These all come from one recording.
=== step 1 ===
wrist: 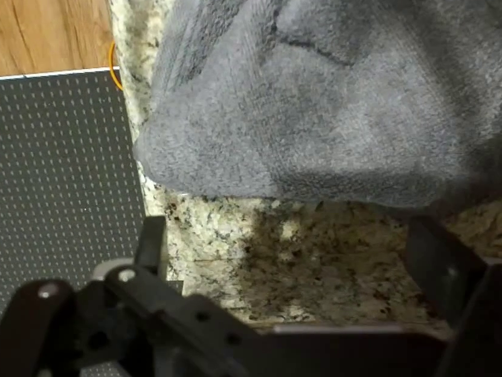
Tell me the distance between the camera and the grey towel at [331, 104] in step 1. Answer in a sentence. That's 24.2 centimeters.
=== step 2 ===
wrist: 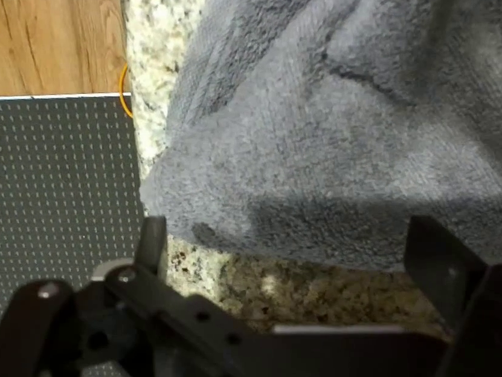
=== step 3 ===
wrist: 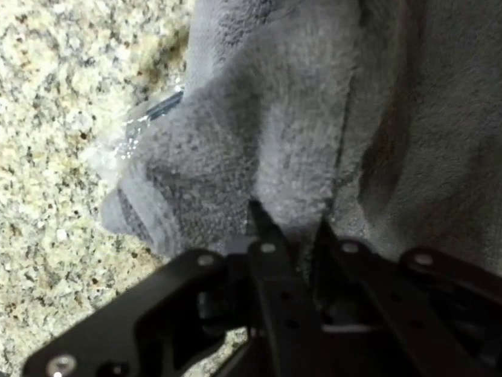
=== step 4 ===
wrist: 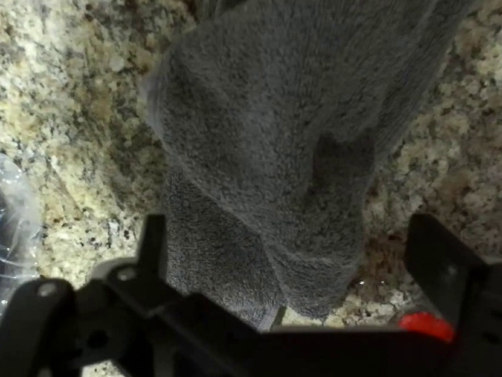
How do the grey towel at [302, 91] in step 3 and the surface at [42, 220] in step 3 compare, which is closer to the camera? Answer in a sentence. The grey towel at [302, 91] in step 3 is closer to the camera.
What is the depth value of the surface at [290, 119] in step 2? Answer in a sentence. It's 18.5 centimeters away.
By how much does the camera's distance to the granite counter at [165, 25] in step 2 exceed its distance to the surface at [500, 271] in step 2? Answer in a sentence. The granite counter at [165, 25] in step 2 is 10.8 centimeters farther back.
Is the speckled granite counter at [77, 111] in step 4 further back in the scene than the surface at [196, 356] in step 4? Yes.
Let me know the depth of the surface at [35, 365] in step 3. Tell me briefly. Estimated at 7.9 centimeters.
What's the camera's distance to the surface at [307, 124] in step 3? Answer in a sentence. It's roughly 14.7 centimeters from the lens.
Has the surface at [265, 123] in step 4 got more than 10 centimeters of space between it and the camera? Yes.
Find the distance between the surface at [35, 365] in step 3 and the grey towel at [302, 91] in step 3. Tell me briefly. roughly 10.9 centimeters
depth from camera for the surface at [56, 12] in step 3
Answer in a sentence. I'd say 28.5 centimeters.
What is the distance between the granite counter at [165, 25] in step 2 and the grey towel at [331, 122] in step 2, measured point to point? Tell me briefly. Just about 10.8 centimeters.
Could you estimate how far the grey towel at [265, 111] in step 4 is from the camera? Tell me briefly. Estimated at 19.6 centimeters.
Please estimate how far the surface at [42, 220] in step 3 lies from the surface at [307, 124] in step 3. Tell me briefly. Straight line: 26.2 centimeters.
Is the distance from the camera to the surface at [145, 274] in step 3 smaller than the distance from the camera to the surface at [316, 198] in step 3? No.
